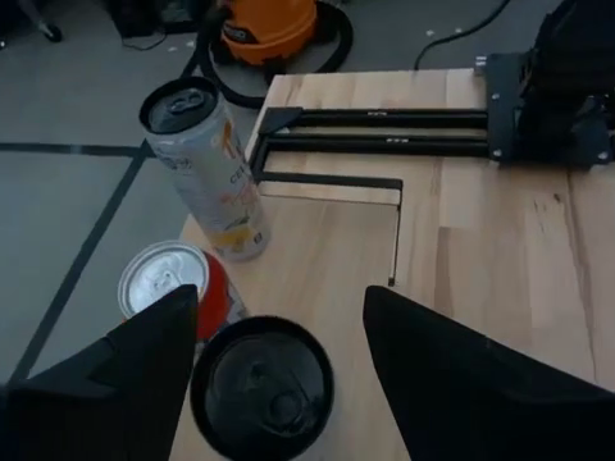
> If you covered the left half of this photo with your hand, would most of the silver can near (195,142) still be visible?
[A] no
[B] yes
[A]
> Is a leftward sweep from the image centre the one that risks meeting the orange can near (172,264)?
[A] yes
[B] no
[A]
